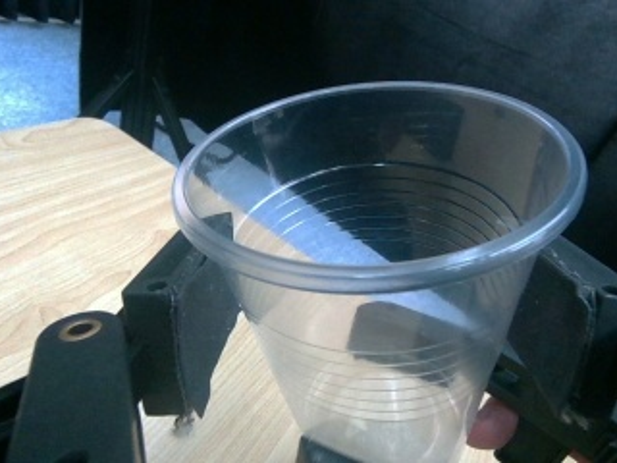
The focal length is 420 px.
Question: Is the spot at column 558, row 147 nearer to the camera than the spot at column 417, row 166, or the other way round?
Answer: spot at column 558, row 147

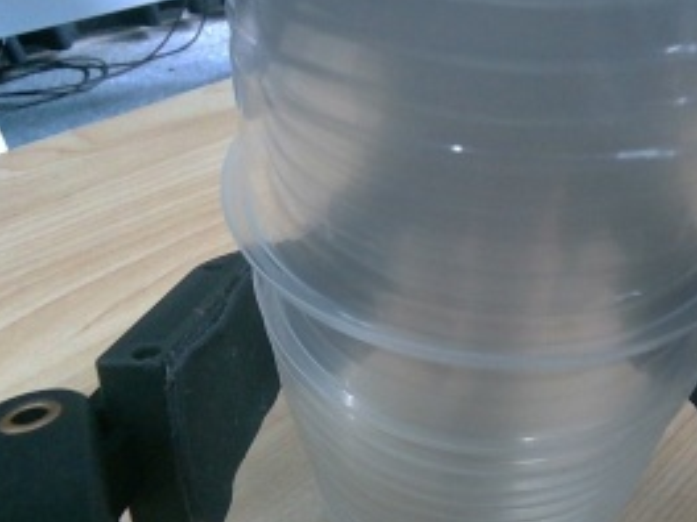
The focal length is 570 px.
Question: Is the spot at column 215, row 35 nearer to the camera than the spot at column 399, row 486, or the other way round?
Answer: spot at column 399, row 486

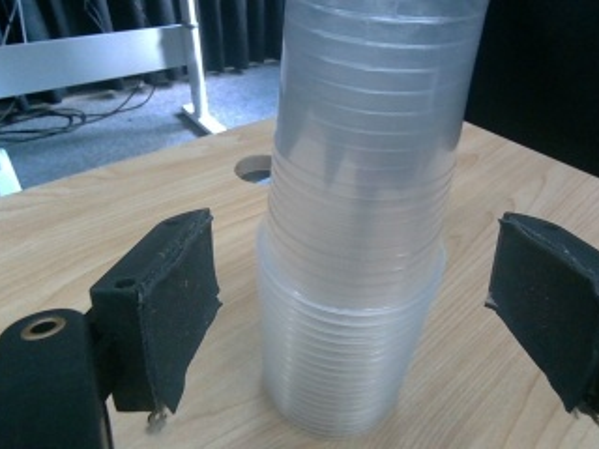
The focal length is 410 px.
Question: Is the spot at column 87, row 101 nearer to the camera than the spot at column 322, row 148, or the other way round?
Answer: spot at column 322, row 148

